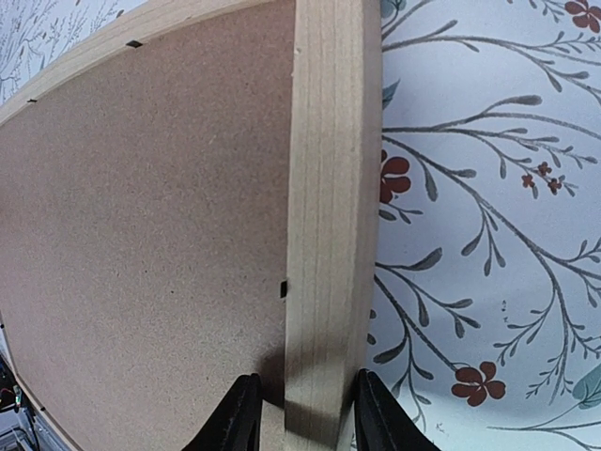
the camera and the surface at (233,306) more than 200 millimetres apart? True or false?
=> false
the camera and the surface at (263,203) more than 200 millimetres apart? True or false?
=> false
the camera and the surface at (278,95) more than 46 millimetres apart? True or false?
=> true
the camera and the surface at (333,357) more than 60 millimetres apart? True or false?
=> true
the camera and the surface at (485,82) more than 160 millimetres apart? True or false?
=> false
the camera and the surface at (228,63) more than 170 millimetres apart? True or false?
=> false
